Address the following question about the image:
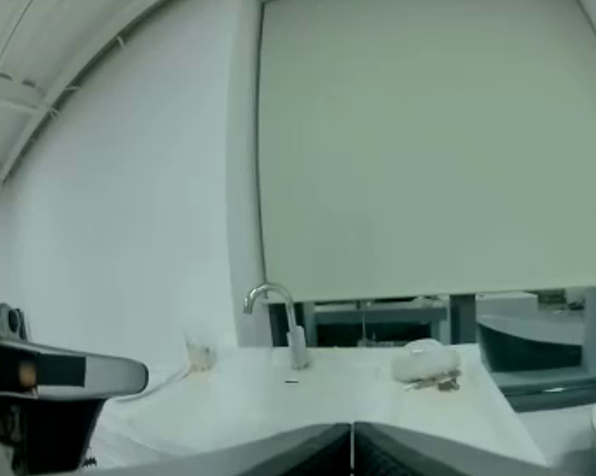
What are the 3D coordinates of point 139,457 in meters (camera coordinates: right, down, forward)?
(-0.315, 0.372, 0.348)

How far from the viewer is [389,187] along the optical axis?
876mm

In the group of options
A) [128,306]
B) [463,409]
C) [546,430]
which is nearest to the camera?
[463,409]

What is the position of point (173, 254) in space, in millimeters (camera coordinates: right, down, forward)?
(-492, 52, 1024)

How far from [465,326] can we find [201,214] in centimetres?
103.8

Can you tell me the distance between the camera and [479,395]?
377 millimetres

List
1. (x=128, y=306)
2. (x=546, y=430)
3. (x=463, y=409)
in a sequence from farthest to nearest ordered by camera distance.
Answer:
1. (x=128, y=306)
2. (x=546, y=430)
3. (x=463, y=409)

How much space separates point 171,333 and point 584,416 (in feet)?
5.589

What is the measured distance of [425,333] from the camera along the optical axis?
1.256 metres

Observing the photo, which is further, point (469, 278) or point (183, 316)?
point (183, 316)

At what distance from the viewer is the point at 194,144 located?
3.400 feet

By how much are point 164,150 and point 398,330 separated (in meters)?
1.458

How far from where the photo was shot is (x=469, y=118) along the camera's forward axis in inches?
30.85

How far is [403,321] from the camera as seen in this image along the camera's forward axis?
1315 millimetres

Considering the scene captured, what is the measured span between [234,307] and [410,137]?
85.9 centimetres

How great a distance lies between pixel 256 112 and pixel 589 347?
6.621 feet

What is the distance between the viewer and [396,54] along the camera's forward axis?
36.15 inches

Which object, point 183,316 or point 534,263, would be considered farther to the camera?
point 183,316

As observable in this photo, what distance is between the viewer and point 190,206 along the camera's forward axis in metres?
1.006

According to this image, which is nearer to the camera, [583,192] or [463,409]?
[463,409]

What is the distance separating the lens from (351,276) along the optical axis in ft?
2.953

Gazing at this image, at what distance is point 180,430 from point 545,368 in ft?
5.593

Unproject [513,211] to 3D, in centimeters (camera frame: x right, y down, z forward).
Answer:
(69.9, -12.2, 69.0)
